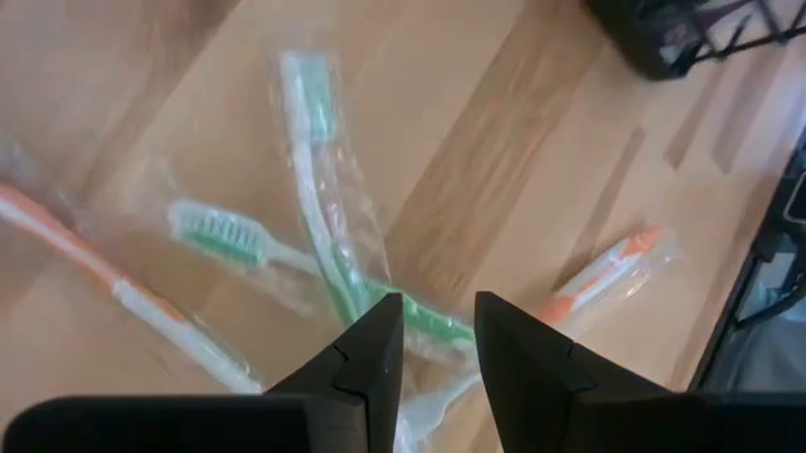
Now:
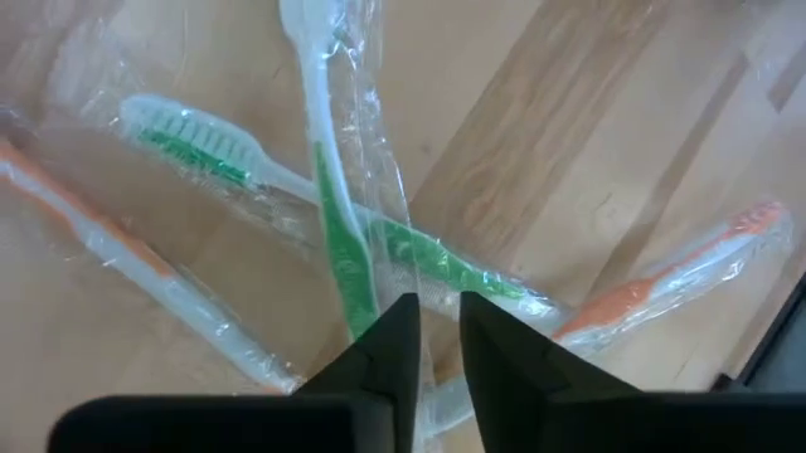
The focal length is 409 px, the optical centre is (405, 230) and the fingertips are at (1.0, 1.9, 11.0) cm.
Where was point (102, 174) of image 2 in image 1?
[136, 246]
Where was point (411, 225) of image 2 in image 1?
[384, 282]
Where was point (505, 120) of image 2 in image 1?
[448, 186]
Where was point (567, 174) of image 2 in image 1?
[503, 228]
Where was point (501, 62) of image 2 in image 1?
[441, 143]
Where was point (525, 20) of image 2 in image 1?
[457, 111]
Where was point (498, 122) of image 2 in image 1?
[442, 188]
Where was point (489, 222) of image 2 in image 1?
[440, 270]
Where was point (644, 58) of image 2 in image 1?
[556, 134]
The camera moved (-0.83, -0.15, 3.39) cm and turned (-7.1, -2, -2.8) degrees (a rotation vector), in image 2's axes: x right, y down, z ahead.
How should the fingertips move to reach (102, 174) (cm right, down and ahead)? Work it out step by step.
In image 1: (136, 246)
Lens distortion: small
With the camera's turn undone = (136, 246) rotated by (7.1, 2, 2.8) degrees = (156, 183)
Parallax in x = 156 - 102 = 54 px
Pixels from centre = 156 - 405 = -249 px
Depth = (focal length · move right - pixels from centre · move ahead) / parallax = (409 · (-0.83) - (-249) · 3.39) / 54 = (-339.47 - (-844.11)) / 54 = 504.64 / 54 = 9.3 cm
Right of the camera = (x - centre x) · depth / focal length = (102 - 405) · 9.3 / 409 = -6.9 cm
Down from the camera = (y - centre y) · depth / focal length = (174 - 230) · 9.3 / 409 = -1.3 cm
Offset = (right, down, depth) - fingertips = (-6.9, -1.3, 9.3) - (1.0, 1.9, 11.0) = (-7.9, -3.2, -1.7) cm
Would closing now pinch that exact spot? no
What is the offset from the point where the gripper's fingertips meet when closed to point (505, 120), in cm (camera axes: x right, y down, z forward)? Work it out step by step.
In image 1: (448, 186)
Lens distortion: small
With the camera's turn undone = (448, 186) rotated by (7.1, 2, 2.8) degrees = (467, 136)
Parallax in x = 467 - 505 = -38 px
Pixels from centre = 467 - 405 = 62 px
Depth = (focal length · move right - pixels from centre · move ahead) / parallax = (409 · (-0.83) - 62 · 3.39) / (-38) = (-339.47 - 210.18) / (-38) = -549.65 / (-38) = 14.5 cm
Right of the camera = (x - centre x) · depth / focal length = (505 - 405) · 14.5 / 409 = 3.5 cm
Down from the camera = (y - centre y) · depth / focal length = (120 - 230) · 14.5 / 409 = -3.9 cm
Offset = (right, down, depth) - fingertips = (3.5, -3.9, 14.5) - (1.0, 1.9, 11.0) = (2.5, -5.8, 3.5) cm
Would closing now pinch that exact spot? no
